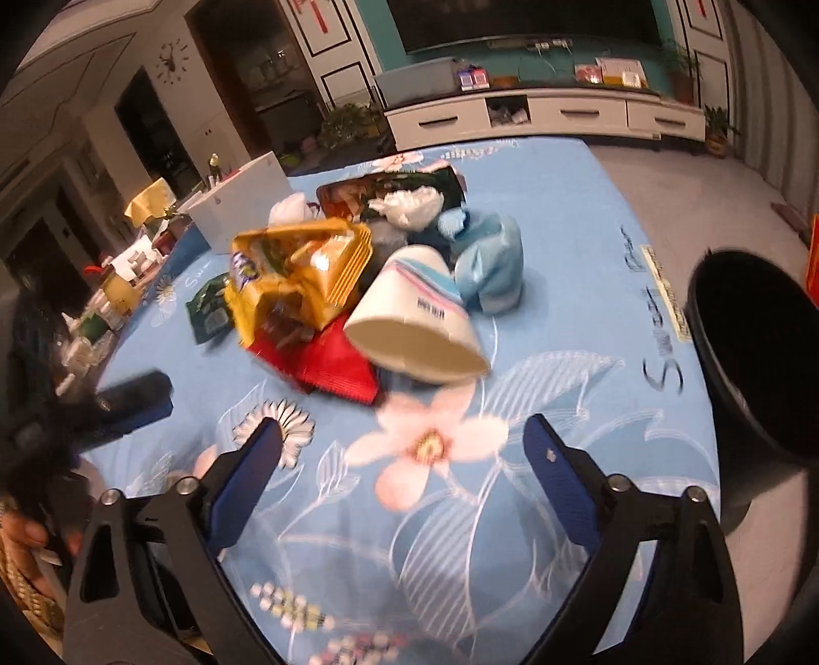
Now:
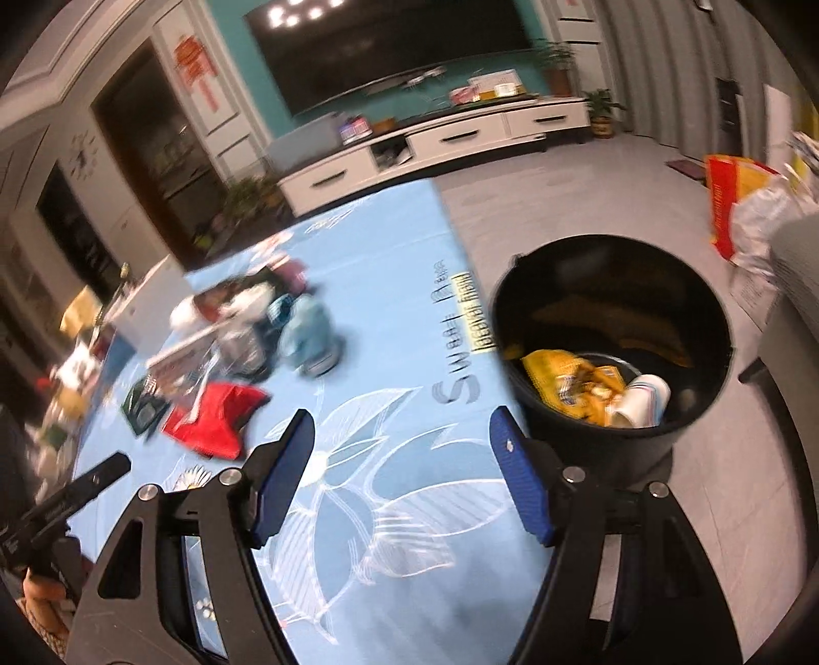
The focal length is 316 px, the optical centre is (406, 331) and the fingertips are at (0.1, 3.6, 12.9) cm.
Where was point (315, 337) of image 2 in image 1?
[510, 267]
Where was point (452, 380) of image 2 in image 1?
[662, 362]
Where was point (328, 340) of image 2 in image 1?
[518, 275]
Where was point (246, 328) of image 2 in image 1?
[398, 236]
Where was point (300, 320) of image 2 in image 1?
[505, 241]
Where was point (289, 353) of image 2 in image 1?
[475, 278]
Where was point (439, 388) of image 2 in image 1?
[646, 367]
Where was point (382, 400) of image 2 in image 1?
[584, 364]
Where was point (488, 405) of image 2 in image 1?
[694, 399]
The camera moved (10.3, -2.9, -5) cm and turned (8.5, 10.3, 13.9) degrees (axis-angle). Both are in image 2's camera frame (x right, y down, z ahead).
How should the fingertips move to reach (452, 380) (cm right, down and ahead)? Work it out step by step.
In image 1: (662, 362)
Lens distortion: too large to triangulate
Depth by eye ≈ 23.1 cm
Right of the camera = (x - centre x) * depth / focal length = (452 - 406) * 23.1 / 316 = 3.4 cm
Down from the camera = (y - centre y) * depth / focal length = (380 - 331) * 23.1 / 316 = 3.6 cm
From the fingertips = (right, down, depth) - fingertips = (3.4, 3.6, 23.1) - (0.1, 3.6, 12.9) = (3.3, 0.0, 10.2) cm
Would closing now pinch that exact spot? no
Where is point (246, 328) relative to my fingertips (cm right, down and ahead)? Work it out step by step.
In image 1: (398, 236)
Lens distortion: too large to triangulate
Depth by eye ≈ 29.8 cm
Right of the camera ≈ -16.6 cm
Down from the camera ≈ -0.3 cm
From the fingertips = (right, down, depth) - fingertips = (-16.6, -0.3, 29.8) - (0.1, 3.6, 12.9) = (-16.7, -3.9, 16.9) cm
Would closing now pinch that exact spot? no
